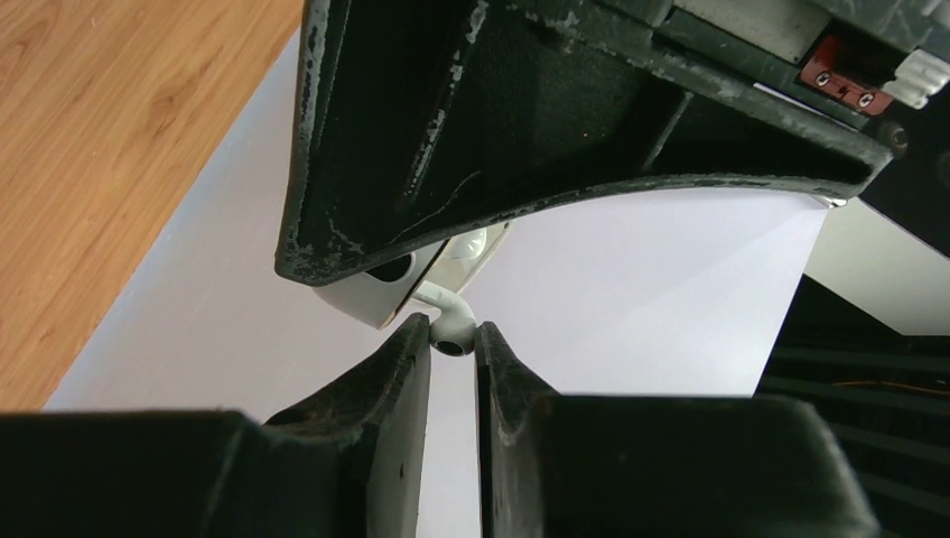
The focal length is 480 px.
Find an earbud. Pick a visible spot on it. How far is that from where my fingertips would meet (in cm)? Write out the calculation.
Where the fingertips would meet: at (450, 324), depth ~ 14.9 cm
Earbud: at (453, 327), depth ~ 13.8 cm
Ahead = object depth - fingertip depth = 13.8 - 14.9 = -1.1 cm
Right of the fingertips ~ 0.1 cm
Down from the fingertips ~ 0.0 cm
Distance = sqrt(ahead**2 + right**2 + down**2) = sqrt((-1.1)**2 + 0.1**2 + 0.0**2) = 1.1 cm
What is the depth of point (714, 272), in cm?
82.1
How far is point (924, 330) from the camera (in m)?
1.64
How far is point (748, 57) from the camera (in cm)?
7.7
